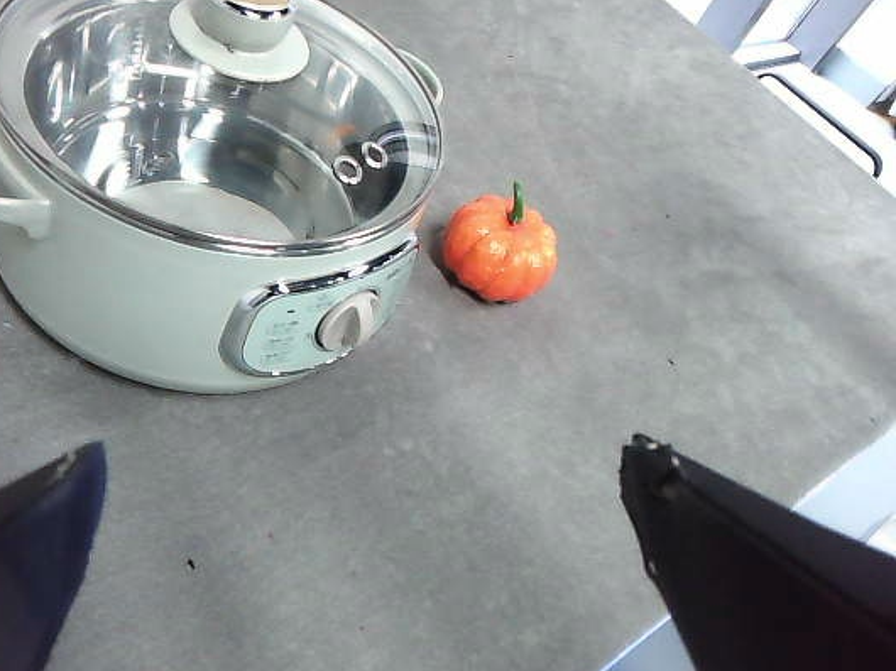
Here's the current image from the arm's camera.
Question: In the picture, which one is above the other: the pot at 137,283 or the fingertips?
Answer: In the picture, the pot at 137,283 is above the fingertips.

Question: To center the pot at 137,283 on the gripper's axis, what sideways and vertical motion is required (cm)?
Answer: Go 10.7cm to the left and 4.3cm down.

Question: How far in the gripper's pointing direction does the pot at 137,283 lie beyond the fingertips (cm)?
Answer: Close to 22.5cm.

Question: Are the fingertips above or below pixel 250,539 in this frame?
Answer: In the frame, the fingertips are above pixel 250,539.

